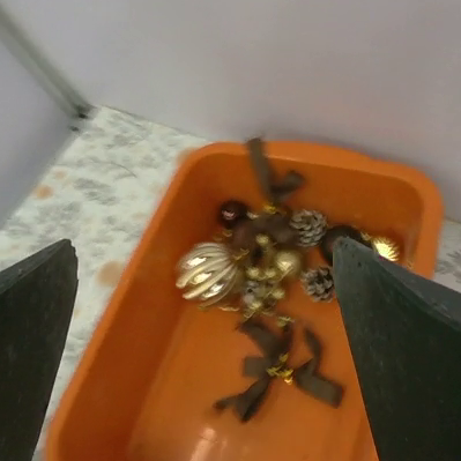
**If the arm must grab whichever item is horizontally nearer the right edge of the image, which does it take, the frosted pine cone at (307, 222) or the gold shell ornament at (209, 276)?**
the frosted pine cone

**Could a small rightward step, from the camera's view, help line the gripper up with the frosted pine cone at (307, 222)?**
yes

